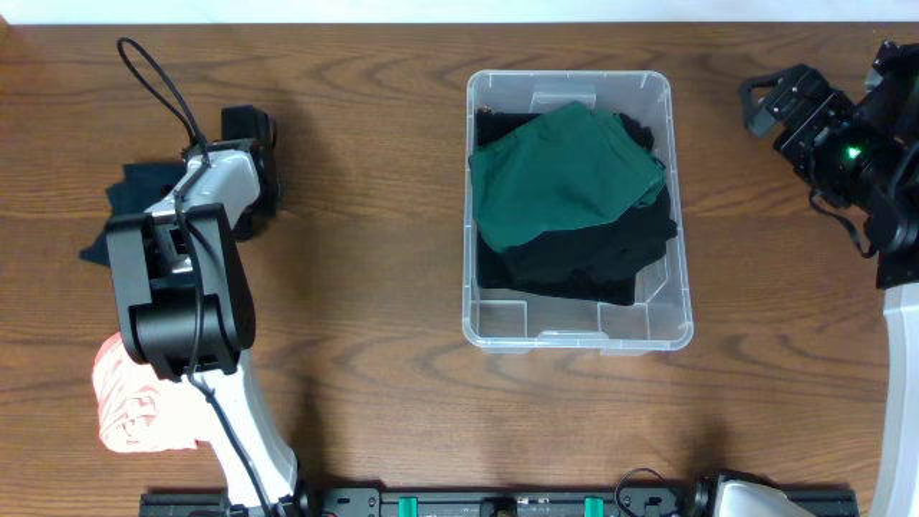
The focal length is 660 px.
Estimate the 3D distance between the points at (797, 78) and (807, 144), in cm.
5.5
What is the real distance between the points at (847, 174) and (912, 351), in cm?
16.3
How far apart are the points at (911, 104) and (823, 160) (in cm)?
8.6
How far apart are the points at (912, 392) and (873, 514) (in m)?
0.083
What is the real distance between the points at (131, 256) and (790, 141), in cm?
55.0
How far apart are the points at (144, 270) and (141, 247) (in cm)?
1.9
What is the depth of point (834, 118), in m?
0.541
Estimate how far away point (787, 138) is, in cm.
54.8
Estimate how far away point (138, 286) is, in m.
0.530
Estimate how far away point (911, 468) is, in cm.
39.8
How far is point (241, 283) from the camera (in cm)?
57.2
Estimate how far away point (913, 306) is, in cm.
41.2
